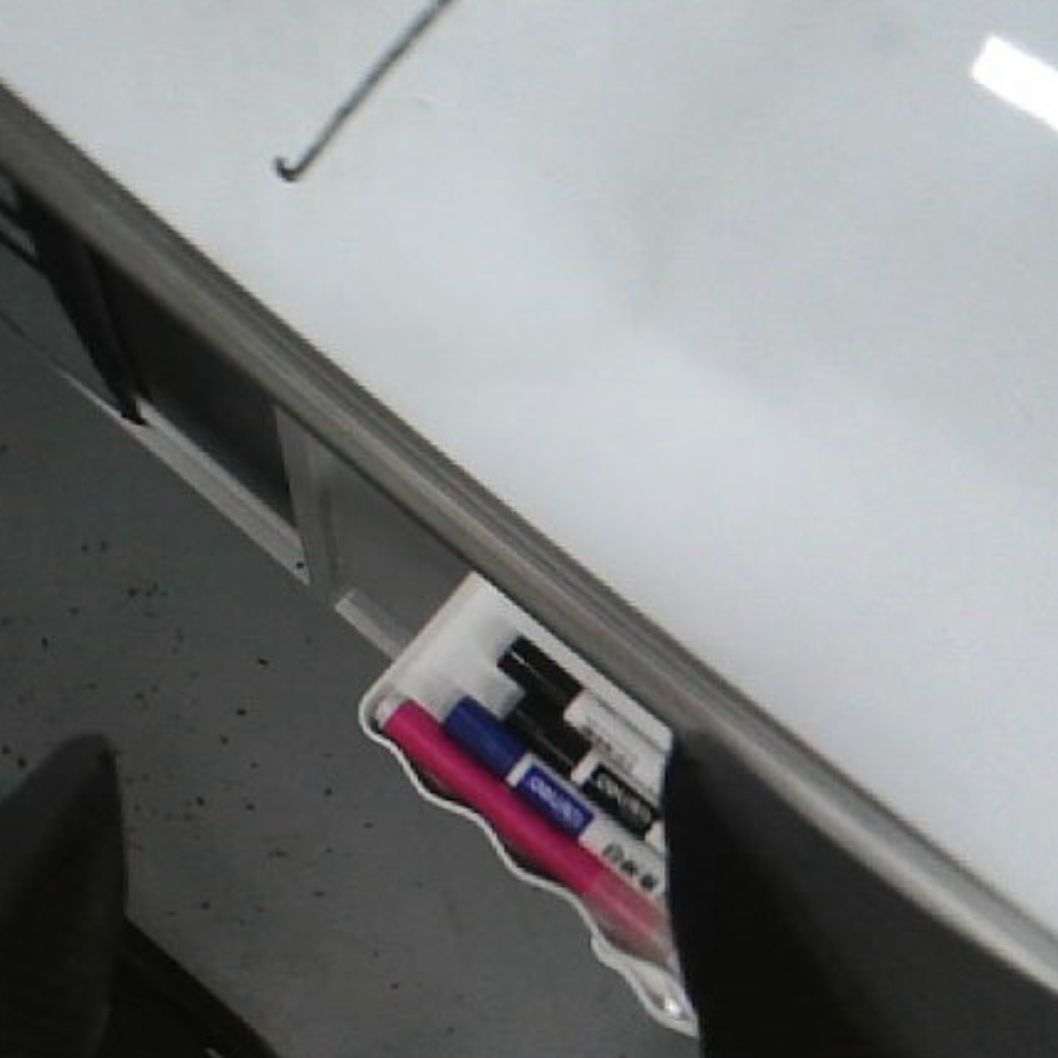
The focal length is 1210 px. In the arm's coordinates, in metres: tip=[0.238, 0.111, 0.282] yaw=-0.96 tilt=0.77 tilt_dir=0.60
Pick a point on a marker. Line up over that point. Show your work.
Marker: pixel (641, 925)
Where the gripper would land: (409, 1003)
Gap right in the picture ≈ 0.078 m
Gap up in the picture ≈ 0.011 m
Picture right, in the arm's axes = (cos(yaw), sin(yaw)) = (cos(-0.96), sin(-0.96)) = (0.574, -0.819)
Picture up, in the arm's axes = (-sin(yaw), cos(yaw)) = (0.819, 0.574)
Move = gap right × picture right + gap up × picture up = 0.078 × (0.574, -0.819) + 0.011 × (0.819, 0.574) = (0.054, -0.058) m
New position = tip + move = (0.238, 0.111) + (0.054, -0.058) = (0.292, 0.053) m
Length of the move = √(0.054² + (-0.058)²) = 0.079 m
Lined up before the move (within 0.02 m)? 0.079 ≥ 0.02, so no
